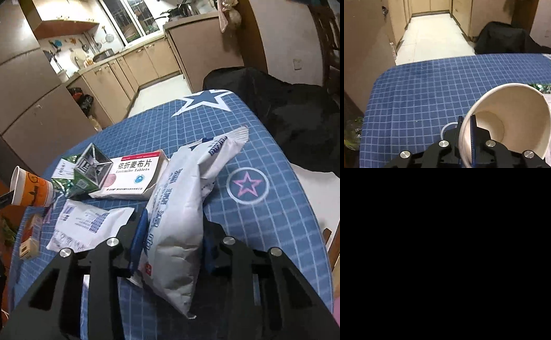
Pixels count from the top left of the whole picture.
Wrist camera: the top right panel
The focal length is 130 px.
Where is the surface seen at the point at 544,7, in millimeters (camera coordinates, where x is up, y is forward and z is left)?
(774, 775, -907)

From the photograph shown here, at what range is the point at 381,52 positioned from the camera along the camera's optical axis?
70.8 cm

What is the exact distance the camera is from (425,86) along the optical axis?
0.232m

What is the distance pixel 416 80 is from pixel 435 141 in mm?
128

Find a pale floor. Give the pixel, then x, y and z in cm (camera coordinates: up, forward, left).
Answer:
(431,37), at (60.6, 154.4, 21.8)

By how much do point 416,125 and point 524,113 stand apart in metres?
0.148

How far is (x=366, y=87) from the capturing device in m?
0.522

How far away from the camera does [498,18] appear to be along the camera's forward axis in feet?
3.747

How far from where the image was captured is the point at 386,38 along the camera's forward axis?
0.780m

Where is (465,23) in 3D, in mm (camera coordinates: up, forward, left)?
(709, 1343, -190)

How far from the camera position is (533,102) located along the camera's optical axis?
3.18 inches

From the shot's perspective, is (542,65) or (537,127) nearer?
(537,127)

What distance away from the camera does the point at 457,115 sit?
0.616ft

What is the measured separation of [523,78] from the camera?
23.7 cm

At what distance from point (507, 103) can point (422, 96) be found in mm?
152

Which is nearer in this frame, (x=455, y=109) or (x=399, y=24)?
(x=455, y=109)

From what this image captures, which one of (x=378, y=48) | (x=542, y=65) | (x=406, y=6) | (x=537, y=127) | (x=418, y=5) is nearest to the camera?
(x=537, y=127)

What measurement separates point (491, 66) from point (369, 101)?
10.58 inches
